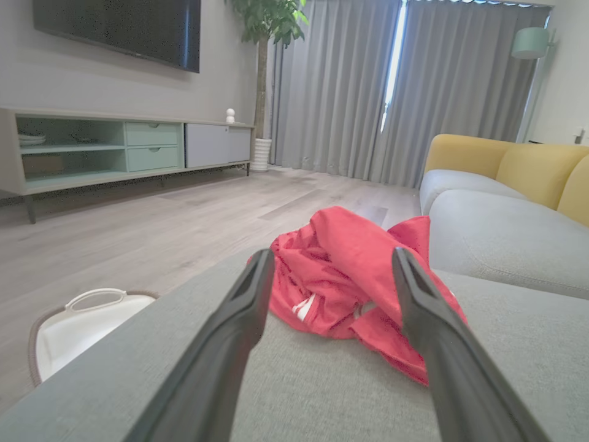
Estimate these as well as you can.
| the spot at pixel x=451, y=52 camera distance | 10 ft |
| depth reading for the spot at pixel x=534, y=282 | 2 ft |
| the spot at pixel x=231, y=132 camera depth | 9 ft |
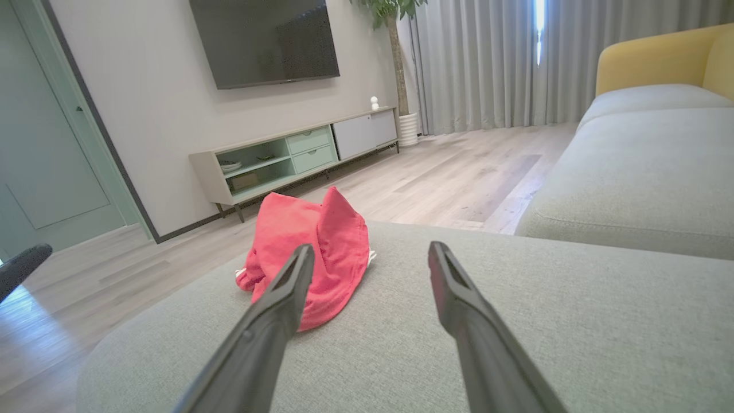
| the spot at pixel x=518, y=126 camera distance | 10 ft |
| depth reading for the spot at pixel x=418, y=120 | 13 ft |
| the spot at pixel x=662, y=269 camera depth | 1 ft |
